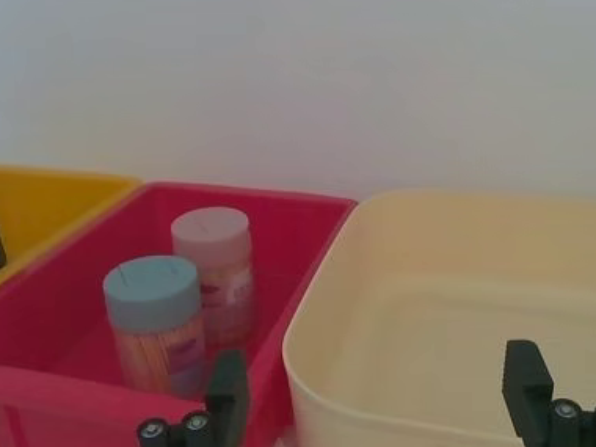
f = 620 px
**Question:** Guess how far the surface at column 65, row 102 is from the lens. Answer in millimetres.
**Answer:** 603 millimetres

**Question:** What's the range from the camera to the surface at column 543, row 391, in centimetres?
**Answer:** 14.8 centimetres

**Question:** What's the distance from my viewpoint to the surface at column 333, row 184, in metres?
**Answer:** 0.544 metres

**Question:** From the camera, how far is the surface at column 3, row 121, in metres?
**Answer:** 0.631 metres

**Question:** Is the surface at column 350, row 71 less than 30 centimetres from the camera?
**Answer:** no

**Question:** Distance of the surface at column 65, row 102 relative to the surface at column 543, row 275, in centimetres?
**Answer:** 45.9 centimetres

